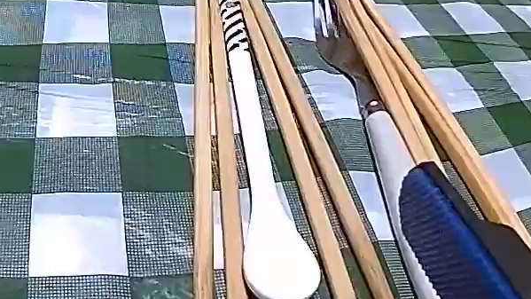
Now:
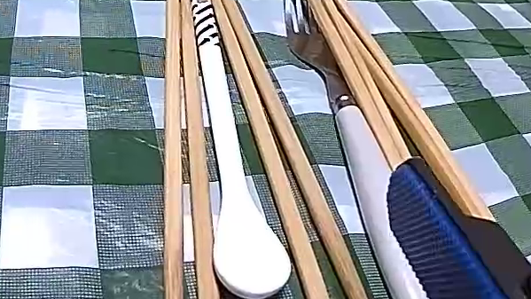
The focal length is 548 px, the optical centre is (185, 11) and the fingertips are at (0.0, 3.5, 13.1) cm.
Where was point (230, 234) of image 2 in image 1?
[259, 241]
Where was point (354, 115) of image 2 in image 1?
[383, 121]
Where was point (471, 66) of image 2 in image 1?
[499, 70]
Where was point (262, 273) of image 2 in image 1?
[292, 281]
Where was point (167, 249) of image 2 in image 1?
[197, 256]
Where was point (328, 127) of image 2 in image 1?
[358, 133]
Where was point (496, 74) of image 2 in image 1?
[525, 77]
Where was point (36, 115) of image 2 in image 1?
[65, 122]
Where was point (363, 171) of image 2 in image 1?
[392, 177]
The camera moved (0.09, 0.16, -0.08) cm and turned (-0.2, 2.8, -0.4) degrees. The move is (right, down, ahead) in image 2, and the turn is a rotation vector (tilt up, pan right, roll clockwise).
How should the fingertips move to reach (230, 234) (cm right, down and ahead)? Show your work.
In image 1: (259, 241)
Lens distortion: too large to triangulate
Depth by eye ≈ 16.2 cm
Right of the camera ≈ 1.4 cm
Down from the camera ≈ 7.0 cm
From the fingertips = (right, down, depth) − fingertips = (1.4, 7.0, 16.2) − (0.0, 3.5, 13.1) = (1.4, 3.5, 3.1) cm
Between the fingers? no
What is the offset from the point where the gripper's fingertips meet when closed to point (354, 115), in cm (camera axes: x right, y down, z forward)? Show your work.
In image 1: (383, 121)
Lens distortion: too large to triangulate
Depth by eye ≈ 21.3 cm
Right of the camera ≈ 6.9 cm
Down from the camera ≈ 4.2 cm
From the fingertips = (right, down, depth) − fingertips = (6.9, 4.2, 21.3) − (0.0, 3.5, 13.1) = (6.9, 0.7, 8.2) cm
Between the fingers? no
